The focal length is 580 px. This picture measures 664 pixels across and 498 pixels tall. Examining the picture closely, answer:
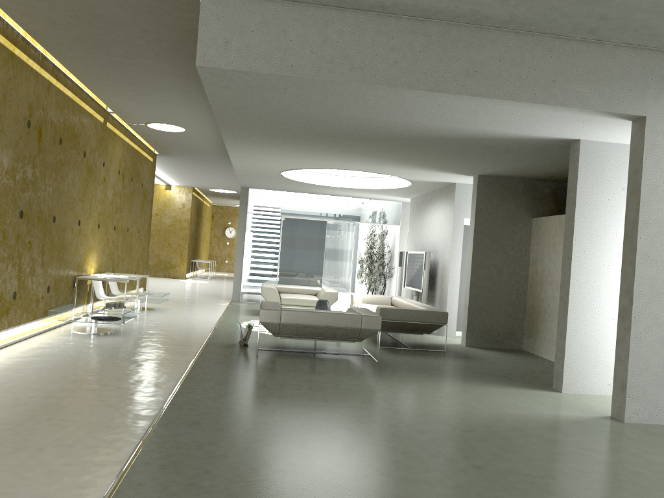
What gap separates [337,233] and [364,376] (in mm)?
7852

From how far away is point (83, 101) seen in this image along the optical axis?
26.6 ft

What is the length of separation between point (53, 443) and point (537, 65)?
15.3 ft

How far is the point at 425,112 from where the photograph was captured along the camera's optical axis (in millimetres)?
5515

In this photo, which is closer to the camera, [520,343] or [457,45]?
[457,45]

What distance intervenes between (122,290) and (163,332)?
322 centimetres

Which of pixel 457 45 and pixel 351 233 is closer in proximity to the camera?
pixel 457 45

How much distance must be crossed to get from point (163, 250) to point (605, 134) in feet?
55.6

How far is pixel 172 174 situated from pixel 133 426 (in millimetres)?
14167

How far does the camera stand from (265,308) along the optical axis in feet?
22.5

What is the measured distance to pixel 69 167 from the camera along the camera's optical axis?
25.4ft

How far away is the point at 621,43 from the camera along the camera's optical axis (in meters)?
5.01

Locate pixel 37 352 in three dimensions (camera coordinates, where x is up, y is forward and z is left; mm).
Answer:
(-1095, 6086, 3119)

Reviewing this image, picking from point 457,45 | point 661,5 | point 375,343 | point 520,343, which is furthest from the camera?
point 520,343

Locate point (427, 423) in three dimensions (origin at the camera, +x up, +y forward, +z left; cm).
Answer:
(-138, 455, -76)

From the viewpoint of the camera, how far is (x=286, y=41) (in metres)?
4.69

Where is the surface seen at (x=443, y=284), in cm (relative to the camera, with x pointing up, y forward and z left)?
(-65, 1035, -200)

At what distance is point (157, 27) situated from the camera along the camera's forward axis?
18.0 ft

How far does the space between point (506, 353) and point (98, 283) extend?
6250 millimetres

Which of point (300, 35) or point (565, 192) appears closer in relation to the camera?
point (300, 35)

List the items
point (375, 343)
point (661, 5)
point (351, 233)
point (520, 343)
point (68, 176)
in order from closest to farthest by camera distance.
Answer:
1. point (661, 5)
2. point (68, 176)
3. point (375, 343)
4. point (520, 343)
5. point (351, 233)

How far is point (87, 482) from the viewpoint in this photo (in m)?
2.96

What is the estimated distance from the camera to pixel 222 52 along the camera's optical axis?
4.63 metres
